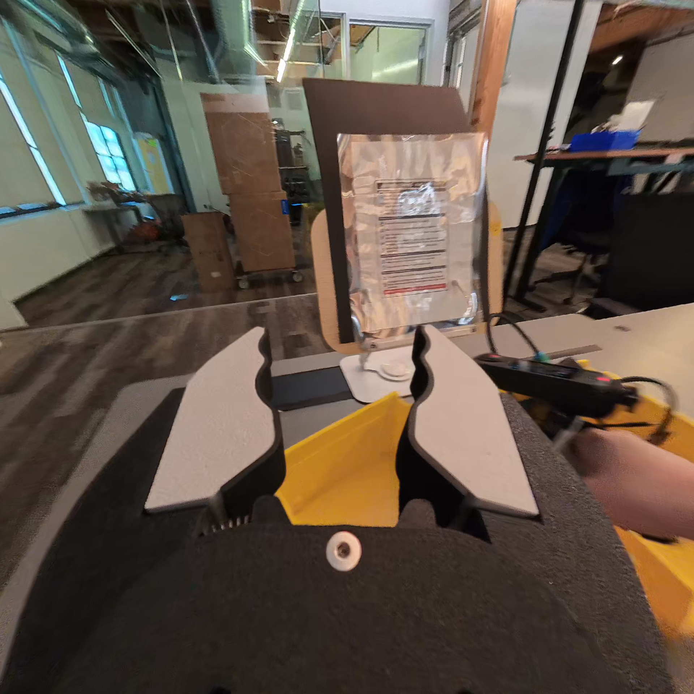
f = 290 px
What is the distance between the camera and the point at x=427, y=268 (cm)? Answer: Estimated at 49.8 cm.
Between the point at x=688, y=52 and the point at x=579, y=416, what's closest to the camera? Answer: Closer: the point at x=579, y=416
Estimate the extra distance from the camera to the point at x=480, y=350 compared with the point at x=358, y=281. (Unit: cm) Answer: 24.7 cm behind.
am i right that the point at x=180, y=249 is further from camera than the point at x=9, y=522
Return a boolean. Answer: true
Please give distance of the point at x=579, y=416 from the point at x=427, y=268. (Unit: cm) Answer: About 32.4 cm.
